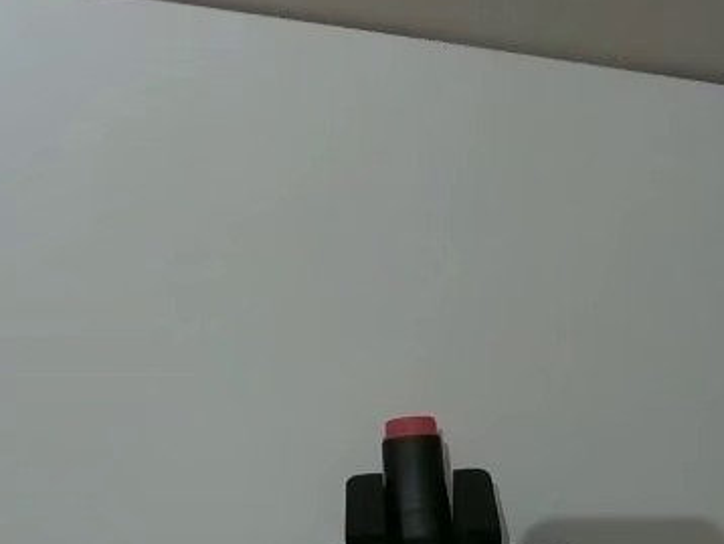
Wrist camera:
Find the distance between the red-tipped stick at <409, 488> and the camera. 15.7 cm
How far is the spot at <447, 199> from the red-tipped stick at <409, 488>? 9.5 cm
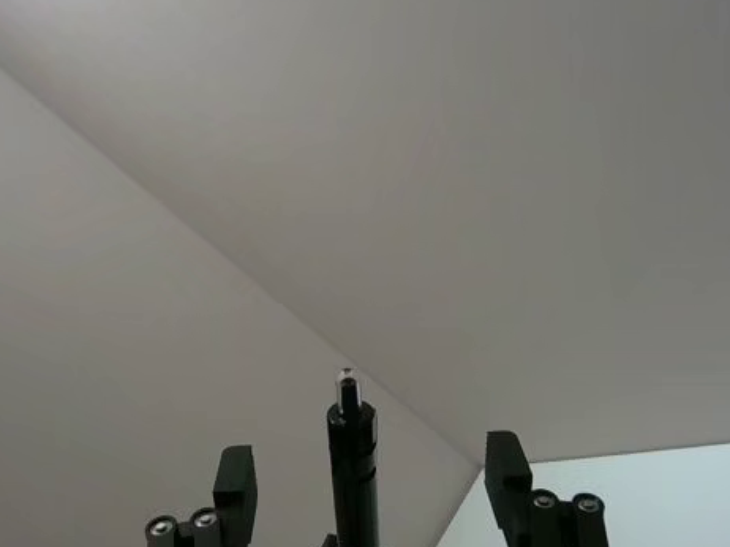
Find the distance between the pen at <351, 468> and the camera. 15.1 cm
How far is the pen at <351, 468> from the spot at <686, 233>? 32.1 cm
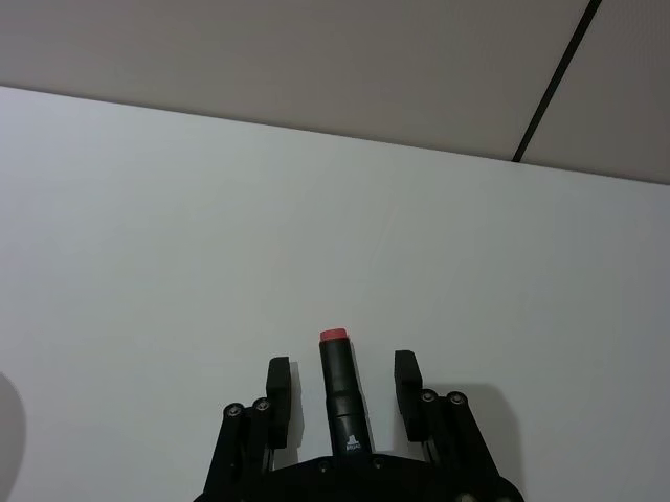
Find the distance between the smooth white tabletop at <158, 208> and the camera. 23.6 cm
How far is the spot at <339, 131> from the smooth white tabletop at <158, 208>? 12.7 cm
